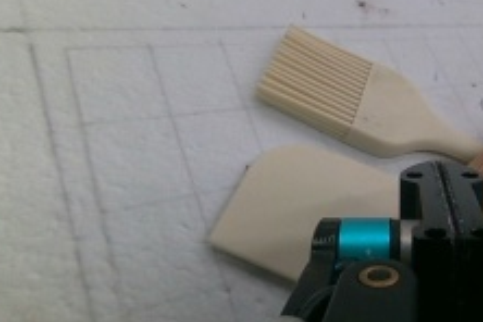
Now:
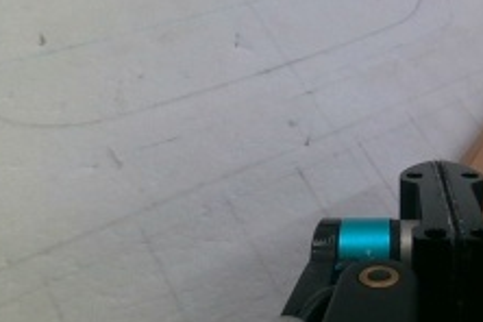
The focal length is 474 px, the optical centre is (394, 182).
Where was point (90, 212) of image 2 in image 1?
[434, 17]
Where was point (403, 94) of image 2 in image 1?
out of view
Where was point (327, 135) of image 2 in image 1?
out of view
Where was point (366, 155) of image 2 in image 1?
out of view
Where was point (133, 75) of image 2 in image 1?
out of view
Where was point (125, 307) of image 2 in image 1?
[456, 60]
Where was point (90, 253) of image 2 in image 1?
[437, 34]
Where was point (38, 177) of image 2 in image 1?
out of view
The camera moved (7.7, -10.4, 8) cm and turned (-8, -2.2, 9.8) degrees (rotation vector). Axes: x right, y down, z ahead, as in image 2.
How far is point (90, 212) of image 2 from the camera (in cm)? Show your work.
In image 1: (434, 17)
Lens distortion: small
Corrected for the turn = (434, 17) rotated by (8, 2.2, -9.8) degrees = (419, -68)
Disparity in x = 419 - 90 = 329 px
Pixels from centre = 419 - 394 = 25 px
Depth = (focal length · move right - pixels from centre · move ahead) / disparity = (474 · 7.7 - 25 · 8) / 329 = (3649.8 - 200) / 329 = 3449.8 / 329 = 10.5 cm
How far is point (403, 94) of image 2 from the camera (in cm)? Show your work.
In image 1: out of view, so can't triangulate
Depth by eye ≈ 14.6 cm
